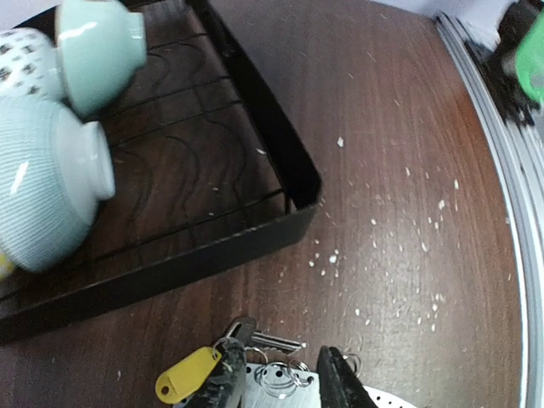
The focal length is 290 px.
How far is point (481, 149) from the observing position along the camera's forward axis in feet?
0.837

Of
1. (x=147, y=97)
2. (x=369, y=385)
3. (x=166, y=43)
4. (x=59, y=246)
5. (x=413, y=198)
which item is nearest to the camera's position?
(x=59, y=246)

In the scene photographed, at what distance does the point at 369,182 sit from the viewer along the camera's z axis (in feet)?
0.730

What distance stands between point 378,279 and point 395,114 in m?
0.169

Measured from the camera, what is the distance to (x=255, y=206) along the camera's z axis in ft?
0.673

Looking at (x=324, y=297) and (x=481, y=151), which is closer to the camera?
(x=324, y=297)

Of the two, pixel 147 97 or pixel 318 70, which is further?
pixel 318 70

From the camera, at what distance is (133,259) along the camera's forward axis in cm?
18.1

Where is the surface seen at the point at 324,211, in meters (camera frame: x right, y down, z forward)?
(0.032, -0.001, 0.208)

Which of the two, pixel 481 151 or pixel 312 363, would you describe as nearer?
pixel 312 363

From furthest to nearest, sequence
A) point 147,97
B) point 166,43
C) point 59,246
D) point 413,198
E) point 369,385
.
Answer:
point 166,43
point 147,97
point 413,198
point 369,385
point 59,246

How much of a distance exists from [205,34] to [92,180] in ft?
0.780

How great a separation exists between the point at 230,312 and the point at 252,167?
0.359 ft

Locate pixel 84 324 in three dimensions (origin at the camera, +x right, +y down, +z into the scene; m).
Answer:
(-0.138, 0.079, 0.159)

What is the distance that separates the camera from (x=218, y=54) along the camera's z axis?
24.9 cm

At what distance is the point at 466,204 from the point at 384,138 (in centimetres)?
9.7

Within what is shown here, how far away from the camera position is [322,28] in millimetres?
326

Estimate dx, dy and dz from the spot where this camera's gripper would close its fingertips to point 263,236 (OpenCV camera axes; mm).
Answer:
(-9, -41, 44)

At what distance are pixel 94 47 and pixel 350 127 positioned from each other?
22.3 cm

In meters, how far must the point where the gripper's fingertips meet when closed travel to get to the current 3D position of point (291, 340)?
0.080

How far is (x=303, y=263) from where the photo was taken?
19.1cm

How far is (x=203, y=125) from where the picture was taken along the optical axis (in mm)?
233

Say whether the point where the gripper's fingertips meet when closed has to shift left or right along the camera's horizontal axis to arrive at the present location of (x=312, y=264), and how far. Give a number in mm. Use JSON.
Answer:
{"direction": "right", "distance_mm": 21}

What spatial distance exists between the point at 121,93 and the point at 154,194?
10.0cm

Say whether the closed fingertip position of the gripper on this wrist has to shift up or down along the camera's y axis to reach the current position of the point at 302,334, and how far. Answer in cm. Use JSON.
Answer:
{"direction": "down", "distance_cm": 2.5}

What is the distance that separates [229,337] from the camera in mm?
161

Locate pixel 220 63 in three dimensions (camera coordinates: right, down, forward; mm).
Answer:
(-61, -153, 262)
